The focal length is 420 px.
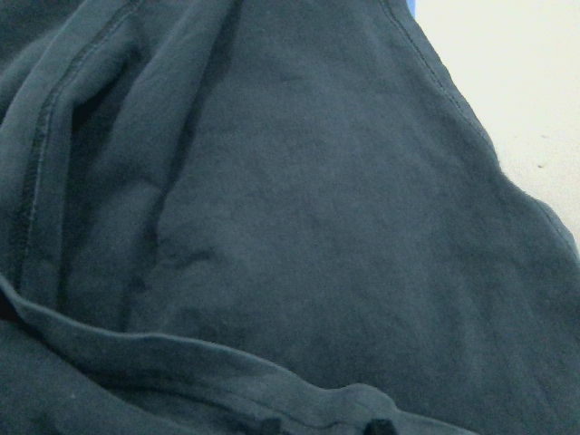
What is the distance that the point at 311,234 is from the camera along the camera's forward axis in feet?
0.640

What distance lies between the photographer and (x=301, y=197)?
0.203 meters

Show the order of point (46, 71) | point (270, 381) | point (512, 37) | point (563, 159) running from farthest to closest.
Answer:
point (512, 37) > point (563, 159) > point (46, 71) > point (270, 381)

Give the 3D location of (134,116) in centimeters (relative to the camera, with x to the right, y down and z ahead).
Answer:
(-7.9, -5.0, 21.0)

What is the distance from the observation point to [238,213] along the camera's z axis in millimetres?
196

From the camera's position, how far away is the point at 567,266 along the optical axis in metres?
0.195

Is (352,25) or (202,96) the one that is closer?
(202,96)

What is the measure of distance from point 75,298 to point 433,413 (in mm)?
154

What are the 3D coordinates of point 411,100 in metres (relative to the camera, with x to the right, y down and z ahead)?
(0.067, -0.064, 0.231)

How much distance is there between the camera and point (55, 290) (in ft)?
0.572

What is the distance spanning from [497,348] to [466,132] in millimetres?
112

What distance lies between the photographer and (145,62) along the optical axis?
0.735 feet

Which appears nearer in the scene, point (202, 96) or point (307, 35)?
point (202, 96)

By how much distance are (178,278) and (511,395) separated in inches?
5.81

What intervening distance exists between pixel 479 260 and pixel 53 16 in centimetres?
25.6

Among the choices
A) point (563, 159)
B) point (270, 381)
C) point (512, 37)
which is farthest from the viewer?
point (512, 37)

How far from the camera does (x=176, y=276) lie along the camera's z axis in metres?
0.181

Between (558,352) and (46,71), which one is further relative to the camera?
(46,71)

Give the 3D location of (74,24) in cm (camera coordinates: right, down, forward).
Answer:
(-11.4, -10.1, 22.0)

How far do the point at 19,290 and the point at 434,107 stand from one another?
0.715 ft

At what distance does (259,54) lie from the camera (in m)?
0.232

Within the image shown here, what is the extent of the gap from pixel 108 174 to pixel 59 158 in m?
0.022

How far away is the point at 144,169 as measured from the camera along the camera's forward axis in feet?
0.655
